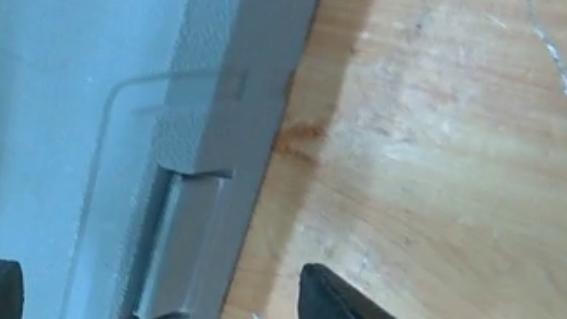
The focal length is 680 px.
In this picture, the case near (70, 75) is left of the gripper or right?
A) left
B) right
A) left

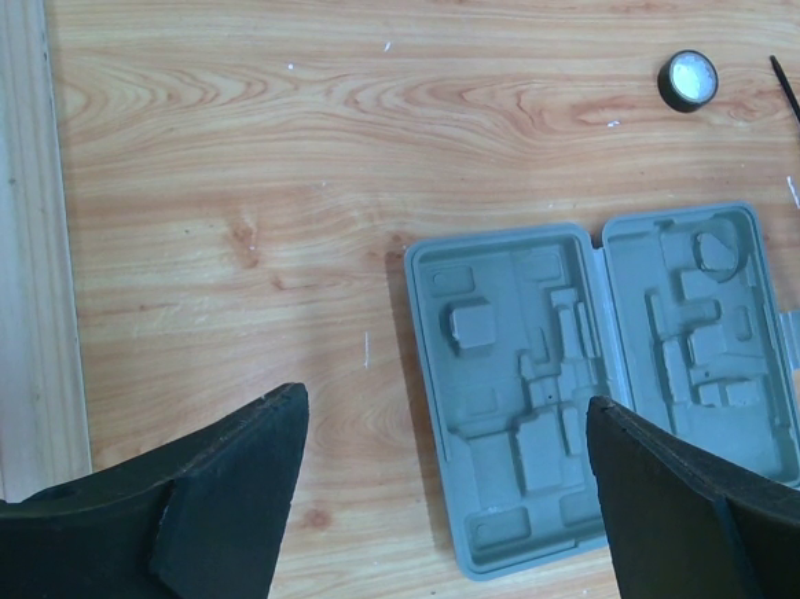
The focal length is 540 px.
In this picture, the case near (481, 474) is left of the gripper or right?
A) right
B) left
A) right

